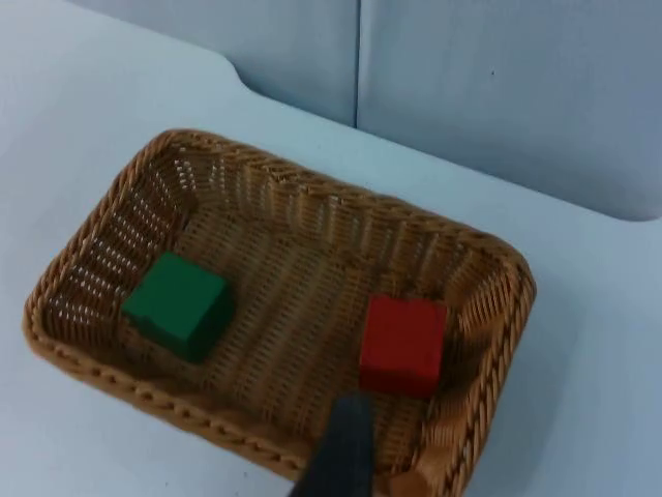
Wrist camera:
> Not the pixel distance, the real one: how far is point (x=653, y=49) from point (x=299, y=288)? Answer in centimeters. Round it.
About 28 centimeters.
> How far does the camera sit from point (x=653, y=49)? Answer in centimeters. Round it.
About 40 centimeters.
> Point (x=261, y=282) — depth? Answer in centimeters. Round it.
About 47 centimeters.
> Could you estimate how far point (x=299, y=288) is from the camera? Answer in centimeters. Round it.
About 46 centimeters.
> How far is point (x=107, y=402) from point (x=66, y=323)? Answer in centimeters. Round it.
About 6 centimeters.
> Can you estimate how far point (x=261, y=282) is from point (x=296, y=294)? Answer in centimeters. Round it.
About 3 centimeters.
